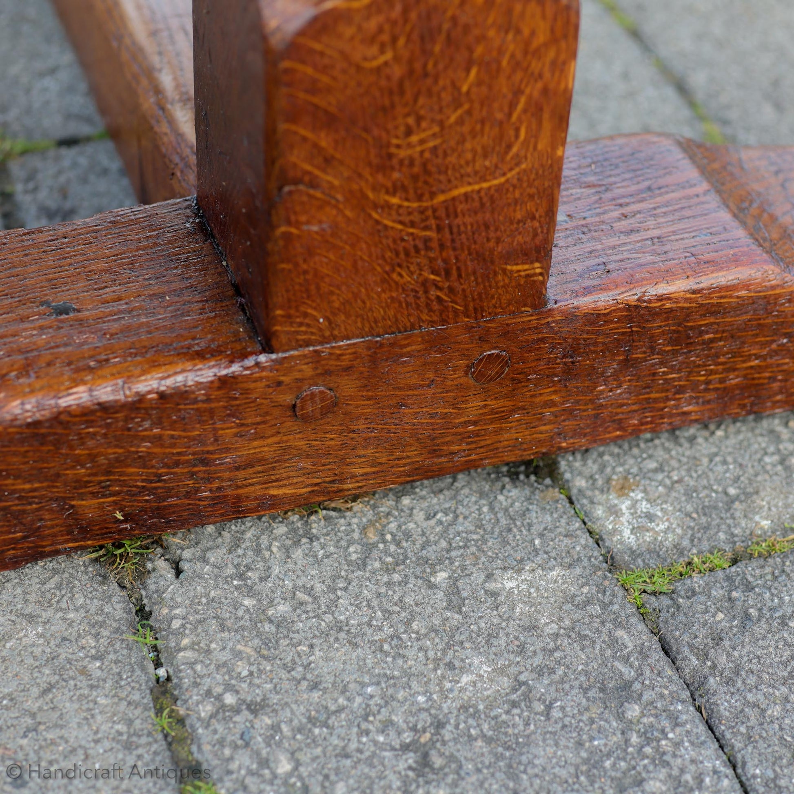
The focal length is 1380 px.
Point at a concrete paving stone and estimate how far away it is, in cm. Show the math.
Pixel: (70, 183)
Edge pixels: (14, 191), (125, 176)
Apparent size = √((125 − 14)² + (191 − 176)²) = 112 px
Real size ≈ 5.2 cm
Depth = focal length × real size / apparent size = 1380 × 5.2 / 112 = 64.1 cm
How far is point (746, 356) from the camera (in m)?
0.476
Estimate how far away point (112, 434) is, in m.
0.412
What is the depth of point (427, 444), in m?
0.458
